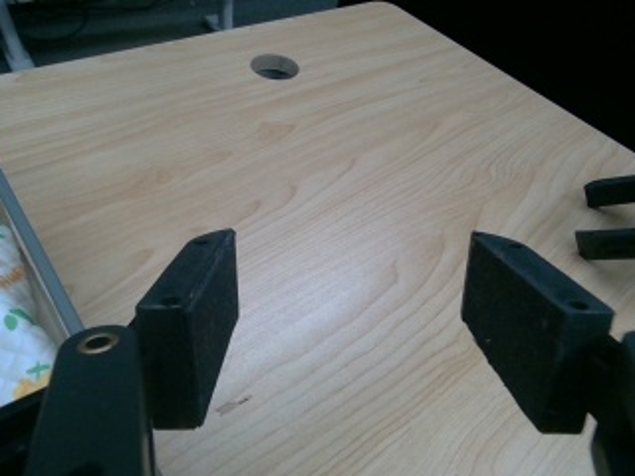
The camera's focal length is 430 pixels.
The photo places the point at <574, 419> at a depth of 74 mm.
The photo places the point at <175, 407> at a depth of 73 mm.
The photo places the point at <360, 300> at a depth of 276 mm.
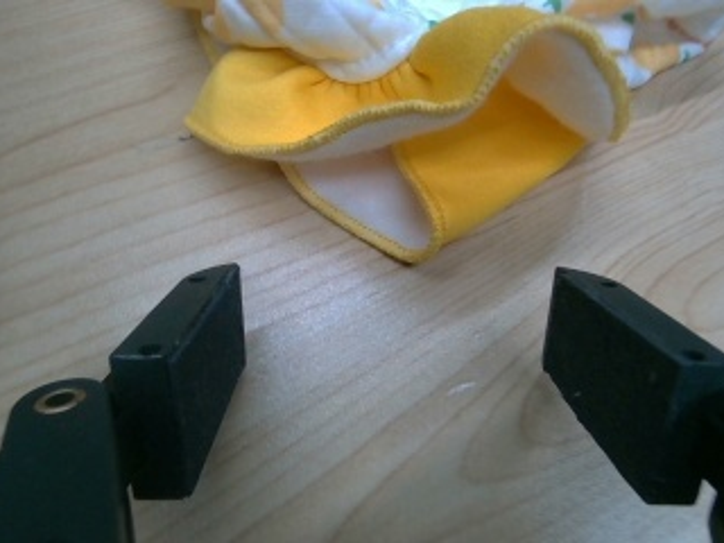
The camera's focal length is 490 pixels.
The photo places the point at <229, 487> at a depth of 93 mm.
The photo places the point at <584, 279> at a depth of 88 mm.
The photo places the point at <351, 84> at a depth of 123 mm.
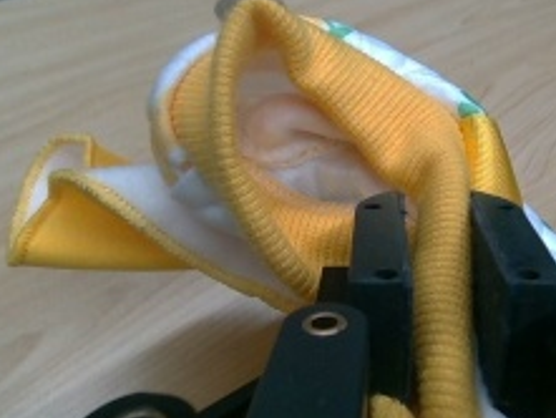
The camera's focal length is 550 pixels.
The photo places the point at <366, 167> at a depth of 129 mm.
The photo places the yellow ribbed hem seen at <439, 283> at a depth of 87 mm.
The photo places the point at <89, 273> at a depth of 255 mm.
